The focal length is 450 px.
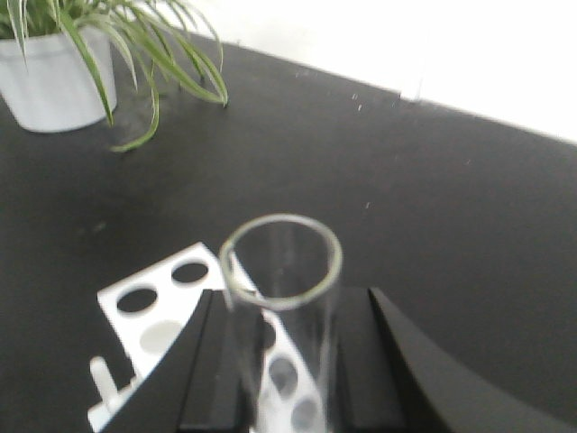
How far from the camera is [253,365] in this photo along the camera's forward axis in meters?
0.091

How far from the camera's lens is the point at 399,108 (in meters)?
0.667

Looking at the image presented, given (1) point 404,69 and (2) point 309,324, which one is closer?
(2) point 309,324

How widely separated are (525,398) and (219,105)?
54.5 centimetres

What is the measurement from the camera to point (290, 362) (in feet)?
0.305

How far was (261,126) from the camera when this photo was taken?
0.633 metres

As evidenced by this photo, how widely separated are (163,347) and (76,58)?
1.573 ft

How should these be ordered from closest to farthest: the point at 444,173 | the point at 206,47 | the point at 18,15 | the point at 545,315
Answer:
the point at 545,315, the point at 18,15, the point at 444,173, the point at 206,47

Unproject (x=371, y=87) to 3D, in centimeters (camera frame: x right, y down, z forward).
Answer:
(13.7, -18.9, 73.6)

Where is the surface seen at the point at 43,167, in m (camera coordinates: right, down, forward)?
(-0.303, -0.043, 0.556)

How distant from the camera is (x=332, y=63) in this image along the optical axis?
0.783 m

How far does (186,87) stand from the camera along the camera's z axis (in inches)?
29.45

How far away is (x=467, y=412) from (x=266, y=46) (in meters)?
0.878

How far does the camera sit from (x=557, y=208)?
0.474 meters

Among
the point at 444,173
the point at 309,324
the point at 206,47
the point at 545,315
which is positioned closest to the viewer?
the point at 309,324

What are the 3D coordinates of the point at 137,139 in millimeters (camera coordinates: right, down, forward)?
(-205, -85, 606)

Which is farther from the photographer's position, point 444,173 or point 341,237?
point 444,173

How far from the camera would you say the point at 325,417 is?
0.093m

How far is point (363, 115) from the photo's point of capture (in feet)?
2.146

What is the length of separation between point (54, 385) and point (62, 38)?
0.419 m

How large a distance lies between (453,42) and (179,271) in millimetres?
514

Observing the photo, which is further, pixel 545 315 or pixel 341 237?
pixel 341 237

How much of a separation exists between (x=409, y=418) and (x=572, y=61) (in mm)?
595
